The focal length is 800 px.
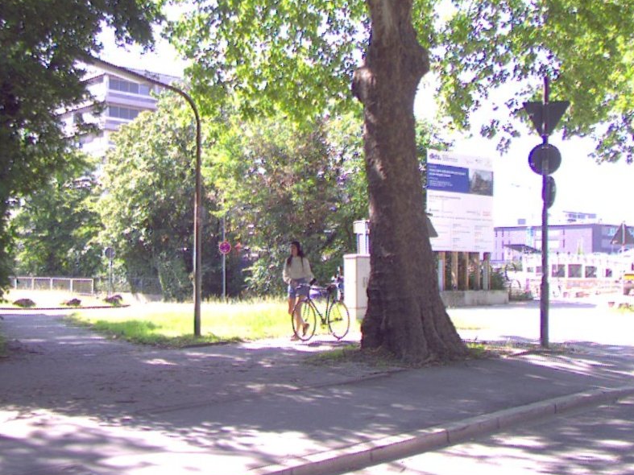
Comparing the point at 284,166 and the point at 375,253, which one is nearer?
the point at 375,253

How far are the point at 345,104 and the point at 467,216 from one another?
19585 mm

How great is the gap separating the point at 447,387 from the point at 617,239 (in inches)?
840

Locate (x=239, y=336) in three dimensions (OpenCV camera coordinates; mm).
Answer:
(-1355, 1661, 13822)

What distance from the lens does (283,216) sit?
3674 centimetres

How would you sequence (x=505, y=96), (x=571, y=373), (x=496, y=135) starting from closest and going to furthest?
(x=571, y=373), (x=496, y=135), (x=505, y=96)

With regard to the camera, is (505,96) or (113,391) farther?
(505,96)

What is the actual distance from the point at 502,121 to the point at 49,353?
43.1ft

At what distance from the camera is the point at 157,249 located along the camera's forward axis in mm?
44759

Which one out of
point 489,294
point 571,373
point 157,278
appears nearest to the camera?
point 571,373

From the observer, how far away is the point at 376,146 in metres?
12.3

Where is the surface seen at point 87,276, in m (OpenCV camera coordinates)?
(-14.90, 2.44, 50.38)

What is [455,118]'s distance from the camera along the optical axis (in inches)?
796

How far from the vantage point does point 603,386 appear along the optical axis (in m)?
10.4

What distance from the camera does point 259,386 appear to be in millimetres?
8953

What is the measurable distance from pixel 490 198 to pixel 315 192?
8550 millimetres

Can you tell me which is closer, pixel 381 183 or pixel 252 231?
pixel 381 183

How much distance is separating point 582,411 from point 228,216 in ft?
99.8

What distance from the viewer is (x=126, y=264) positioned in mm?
47639

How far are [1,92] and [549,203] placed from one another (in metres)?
10.1

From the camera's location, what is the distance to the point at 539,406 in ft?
29.6

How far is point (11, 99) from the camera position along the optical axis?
36.9 ft

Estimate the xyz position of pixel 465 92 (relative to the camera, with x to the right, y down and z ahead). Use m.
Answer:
(3.49, -3.37, 20.51)
